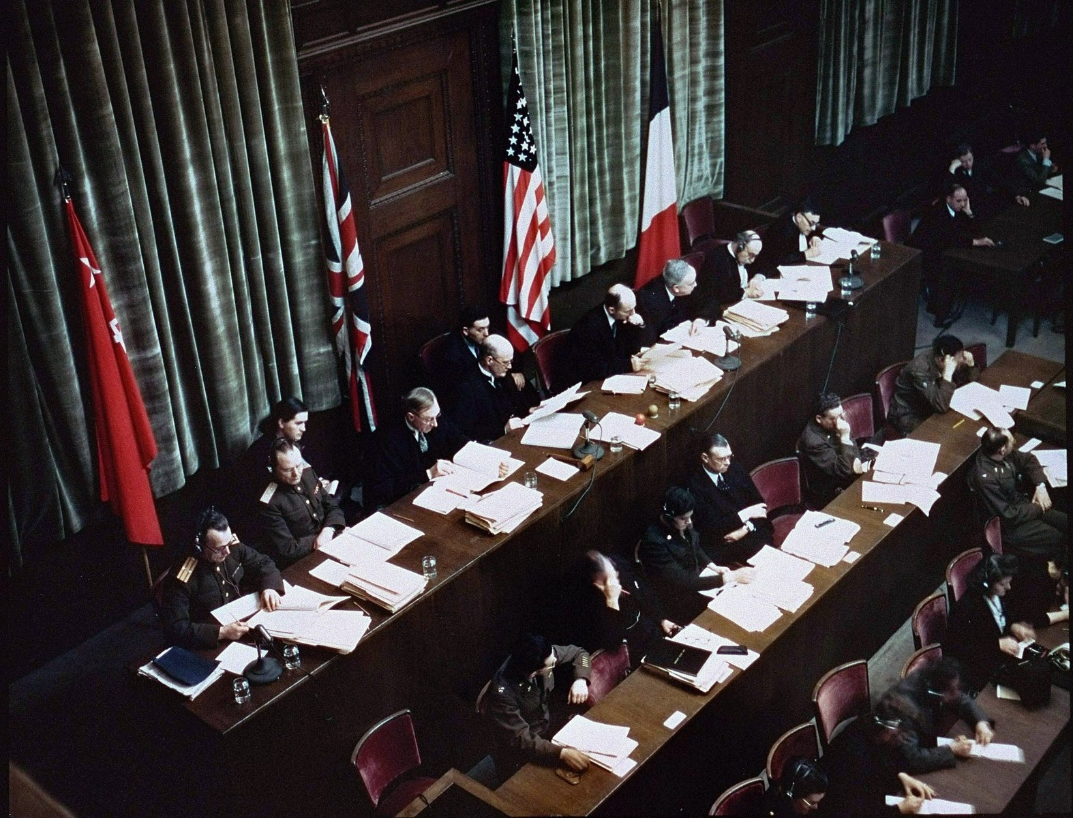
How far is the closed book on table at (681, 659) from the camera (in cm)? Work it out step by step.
Opposite edges: (647, 648), (703, 666)
Physical span ≈ 27.8 cm
Span in the image = √((703 - 647)² + (666 - 648)²) = 59 px
Focal length ≈ 1230 px
Depth = focal length · physical span / span in the image = 1230 · 27.8 / 59 = 579.6 cm
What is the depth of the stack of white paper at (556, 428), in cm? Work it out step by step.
Opposite edges: (520, 442), (584, 419)
Physical span ≈ 40.5 cm
Span in the image = √((584 - 520)² + (442 - 419)²) = 68 px
Depth = focal length · physical span / span in the image = 1230 · 40.5 / 68 = 732.6 cm
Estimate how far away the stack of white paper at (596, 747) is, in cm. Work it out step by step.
Opposite edges: (562, 727), (636, 765)
Physical span ≈ 36.1 cm
Span in the image = √((636 - 562)² + (765 - 727)²) = 83 px
Depth = focal length · physical span / span in the image = 1230 · 36.1 / 83 = 535.0 cm
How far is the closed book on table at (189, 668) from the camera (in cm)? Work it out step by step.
Opposite edges: (157, 656), (209, 676)
Physical span ≈ 24.6 cm
Span in the image = √((209 - 157)² + (676 - 656)²) = 56 px
Depth = focal length · physical span / span in the image = 1230 · 24.6 / 56 = 540.3 cm
